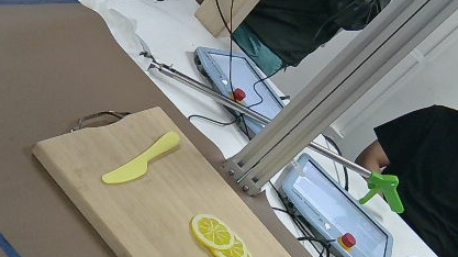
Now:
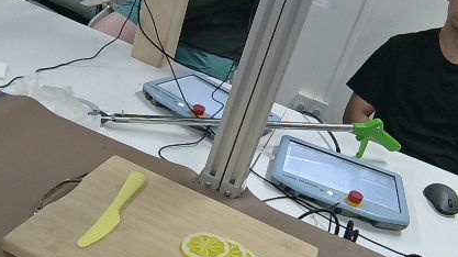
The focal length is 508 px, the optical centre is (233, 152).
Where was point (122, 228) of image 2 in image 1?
[145, 181]
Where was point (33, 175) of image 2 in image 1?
[80, 92]
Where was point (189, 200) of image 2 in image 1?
[211, 180]
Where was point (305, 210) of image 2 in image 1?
[300, 232]
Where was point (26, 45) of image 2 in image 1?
out of view
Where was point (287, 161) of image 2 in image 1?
[299, 179]
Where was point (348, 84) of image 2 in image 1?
[375, 129]
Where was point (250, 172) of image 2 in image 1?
hidden
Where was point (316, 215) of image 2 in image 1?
[310, 243]
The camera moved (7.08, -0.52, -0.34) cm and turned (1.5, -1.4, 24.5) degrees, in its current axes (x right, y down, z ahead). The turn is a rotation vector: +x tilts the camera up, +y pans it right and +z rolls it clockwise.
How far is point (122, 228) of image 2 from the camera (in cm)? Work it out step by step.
In image 1: (145, 181)
Lens distortion: small
Without the rotation = (145, 181) rotated by (-1.5, 1.4, -24.5) degrees = (180, 225)
Disparity in x = 180 - 122 = 58 px
Pixels from centre = 180 - 233 = -53 px
Depth = (focal length × move right - pixels from centre × move ahead) / disparity = (508 × 7.08 - (-53) × (-0.34)) / 58 = (3596.64 - 18.02) / 58 = 3578.62 / 58 = 61.7 cm
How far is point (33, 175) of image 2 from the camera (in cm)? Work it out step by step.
In image 1: (80, 92)
Lens distortion: small
Without the rotation = (80, 92) rotated by (-1.5, 1.4, -24.5) degrees = (85, 171)
Disparity in x = 85 - 33 = 52 px
Pixels from centre = 85 - 233 = -148 px
Depth = (focal length × move right - pixels from centre × move ahead) / disparity = (508 × 7.08 - (-148) × (-0.34)) / 52 = (3596.64 - 50.32) / 52 = 3546.32 / 52 = 68.2 cm
